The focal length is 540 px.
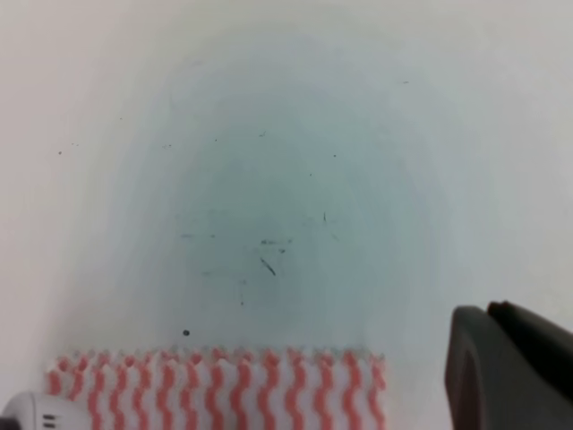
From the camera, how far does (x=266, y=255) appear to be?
0.314 meters

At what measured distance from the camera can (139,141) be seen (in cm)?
36.5

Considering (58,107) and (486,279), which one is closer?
(486,279)

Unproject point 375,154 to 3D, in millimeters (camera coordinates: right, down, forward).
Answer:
(58, -45, 317)

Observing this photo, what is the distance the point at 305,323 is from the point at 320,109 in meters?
0.132

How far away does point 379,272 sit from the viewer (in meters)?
0.294

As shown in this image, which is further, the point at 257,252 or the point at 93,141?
the point at 93,141

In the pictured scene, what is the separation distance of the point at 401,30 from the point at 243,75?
4.06 inches

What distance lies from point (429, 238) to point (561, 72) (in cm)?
12.0

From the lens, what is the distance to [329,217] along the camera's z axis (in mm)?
312

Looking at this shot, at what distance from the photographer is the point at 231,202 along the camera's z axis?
33.2cm

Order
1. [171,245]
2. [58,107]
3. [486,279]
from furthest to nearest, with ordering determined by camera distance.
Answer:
1. [58,107]
2. [171,245]
3. [486,279]

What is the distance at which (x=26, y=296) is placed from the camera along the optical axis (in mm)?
348

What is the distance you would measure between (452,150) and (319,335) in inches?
4.98

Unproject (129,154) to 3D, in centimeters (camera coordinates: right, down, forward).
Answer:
(-9.8, -5.1, 36.4)

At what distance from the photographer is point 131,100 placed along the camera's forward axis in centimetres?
37.8

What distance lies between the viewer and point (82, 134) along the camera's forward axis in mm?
380

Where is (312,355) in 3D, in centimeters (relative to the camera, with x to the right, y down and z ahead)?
(1.9, 6.5, 28.9)

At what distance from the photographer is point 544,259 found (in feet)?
0.901

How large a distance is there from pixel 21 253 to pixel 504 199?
29.8 cm

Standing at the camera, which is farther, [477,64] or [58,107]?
[58,107]

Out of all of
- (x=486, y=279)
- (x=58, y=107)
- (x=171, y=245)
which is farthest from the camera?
(x=58, y=107)

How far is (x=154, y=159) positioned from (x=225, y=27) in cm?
10.5
